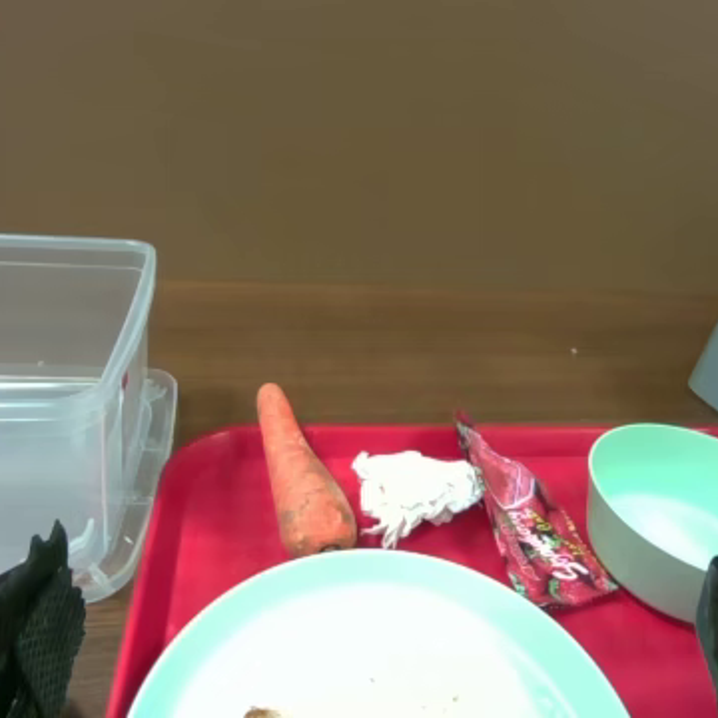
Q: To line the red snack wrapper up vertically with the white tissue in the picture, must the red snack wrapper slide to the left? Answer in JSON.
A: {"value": "yes"}
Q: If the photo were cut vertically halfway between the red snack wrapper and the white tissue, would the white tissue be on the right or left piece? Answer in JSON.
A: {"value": "left"}
